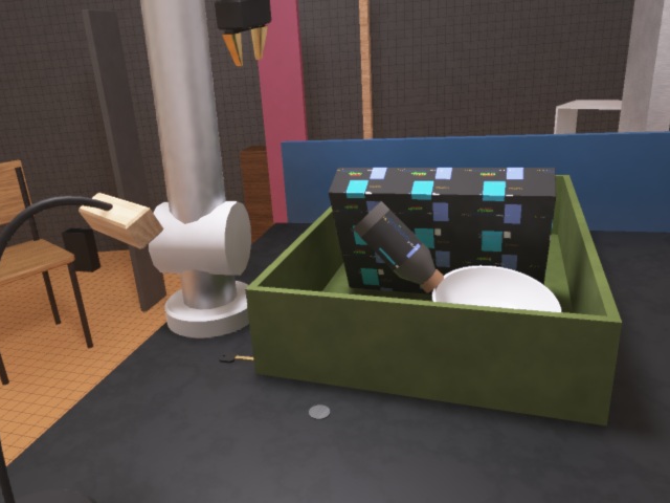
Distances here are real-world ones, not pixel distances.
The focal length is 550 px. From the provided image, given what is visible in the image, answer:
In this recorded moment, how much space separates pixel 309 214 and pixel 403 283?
558 millimetres

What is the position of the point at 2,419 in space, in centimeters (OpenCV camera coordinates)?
(-126.9, 64.3, 199.5)

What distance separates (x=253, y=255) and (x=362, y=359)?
1.686ft

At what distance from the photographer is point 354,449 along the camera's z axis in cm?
56.4

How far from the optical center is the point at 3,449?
72.43 inches

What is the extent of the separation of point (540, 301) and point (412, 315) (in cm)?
19.7

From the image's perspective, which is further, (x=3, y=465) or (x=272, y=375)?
(x=272, y=375)

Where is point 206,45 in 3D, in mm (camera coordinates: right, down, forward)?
(-171, -275, 717)

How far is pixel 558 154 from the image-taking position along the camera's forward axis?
120.1cm

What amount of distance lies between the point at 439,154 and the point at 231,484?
926mm

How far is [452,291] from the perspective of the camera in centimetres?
72.8

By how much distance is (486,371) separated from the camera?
60.4 centimetres

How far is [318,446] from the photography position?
1.866ft

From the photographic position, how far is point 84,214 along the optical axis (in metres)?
0.46

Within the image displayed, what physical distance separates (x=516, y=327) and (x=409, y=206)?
0.25 m

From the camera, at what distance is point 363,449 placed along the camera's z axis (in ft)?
1.85

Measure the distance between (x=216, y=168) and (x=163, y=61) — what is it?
0.507 ft

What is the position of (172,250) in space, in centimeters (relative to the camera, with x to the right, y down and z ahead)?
(-23.1, -0.1, 76.1)

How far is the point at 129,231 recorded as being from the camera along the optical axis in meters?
0.41
